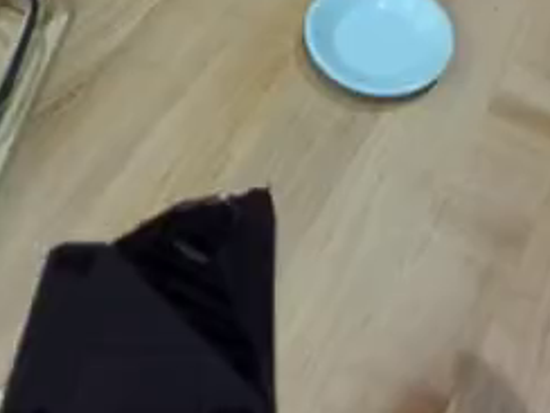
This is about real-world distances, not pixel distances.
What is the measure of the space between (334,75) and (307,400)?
0.529ft

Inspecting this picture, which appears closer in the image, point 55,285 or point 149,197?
point 55,285

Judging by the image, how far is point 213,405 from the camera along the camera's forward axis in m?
0.11

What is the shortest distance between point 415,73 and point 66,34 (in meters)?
0.18

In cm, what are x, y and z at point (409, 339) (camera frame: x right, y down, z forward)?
(5.9, 5.8, 36.6)

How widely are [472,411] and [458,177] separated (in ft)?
0.37

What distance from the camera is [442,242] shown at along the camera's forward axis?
15.27 inches

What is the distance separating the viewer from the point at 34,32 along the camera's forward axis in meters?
0.41

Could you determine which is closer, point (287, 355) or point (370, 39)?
point (287, 355)

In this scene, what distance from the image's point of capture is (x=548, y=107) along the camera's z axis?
16.82 inches

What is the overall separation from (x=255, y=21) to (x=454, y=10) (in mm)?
112

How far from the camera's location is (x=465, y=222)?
0.39m

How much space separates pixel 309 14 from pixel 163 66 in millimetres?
82

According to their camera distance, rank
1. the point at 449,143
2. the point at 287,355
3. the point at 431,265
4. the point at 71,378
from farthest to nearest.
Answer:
the point at 449,143, the point at 431,265, the point at 287,355, the point at 71,378

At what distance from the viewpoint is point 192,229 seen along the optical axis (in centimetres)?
15.6

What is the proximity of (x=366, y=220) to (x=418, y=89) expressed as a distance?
0.272 feet

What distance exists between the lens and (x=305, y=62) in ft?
1.41

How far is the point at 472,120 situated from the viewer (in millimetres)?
421

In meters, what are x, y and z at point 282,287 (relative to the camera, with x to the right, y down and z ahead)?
(0.004, 0.036, 0.372)

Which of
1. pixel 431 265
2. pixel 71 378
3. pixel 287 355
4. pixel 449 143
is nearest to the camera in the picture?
pixel 71 378

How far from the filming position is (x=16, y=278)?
1.203 ft

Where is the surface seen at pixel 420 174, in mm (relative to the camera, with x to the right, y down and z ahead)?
(72, -16, 404)

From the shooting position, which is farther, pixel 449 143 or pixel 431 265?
pixel 449 143
